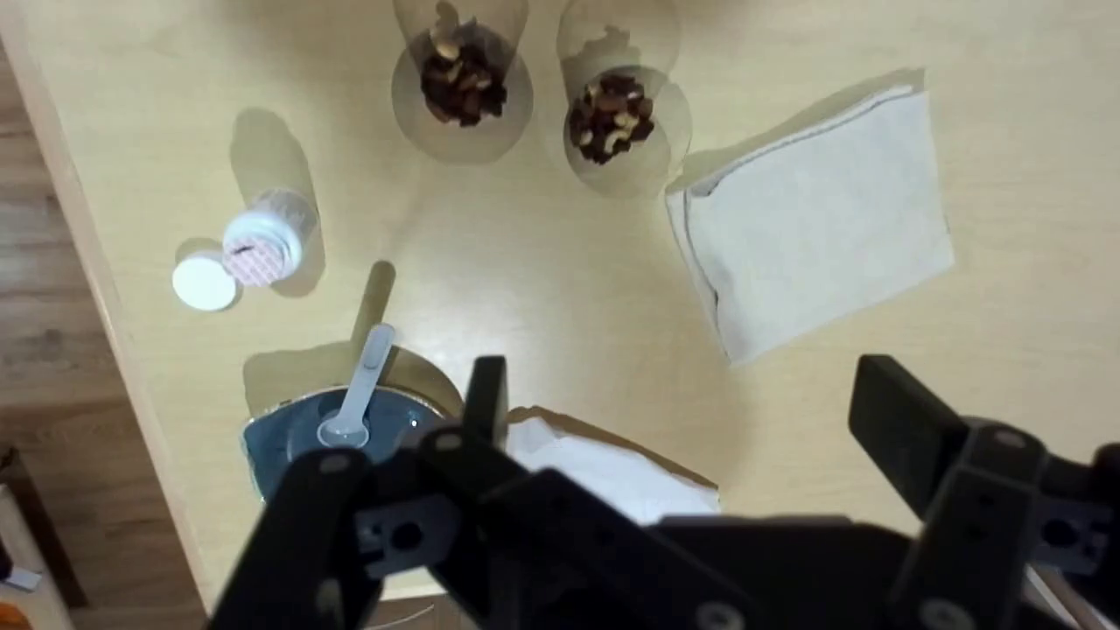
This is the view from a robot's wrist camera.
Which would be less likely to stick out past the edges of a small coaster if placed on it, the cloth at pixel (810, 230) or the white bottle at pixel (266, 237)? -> the white bottle
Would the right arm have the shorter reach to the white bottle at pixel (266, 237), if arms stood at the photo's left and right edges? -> no
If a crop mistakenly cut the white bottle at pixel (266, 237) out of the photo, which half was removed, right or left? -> left
